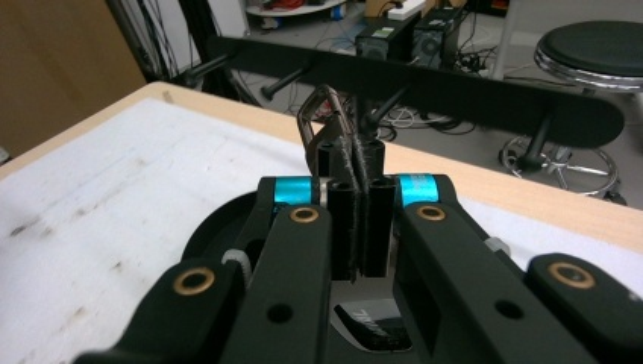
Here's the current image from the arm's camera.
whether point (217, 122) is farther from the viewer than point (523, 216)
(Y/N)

Y

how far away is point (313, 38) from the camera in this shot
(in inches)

roughly 104.1 inches

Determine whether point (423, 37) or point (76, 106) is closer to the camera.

point (76, 106)

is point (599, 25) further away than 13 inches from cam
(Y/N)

Y

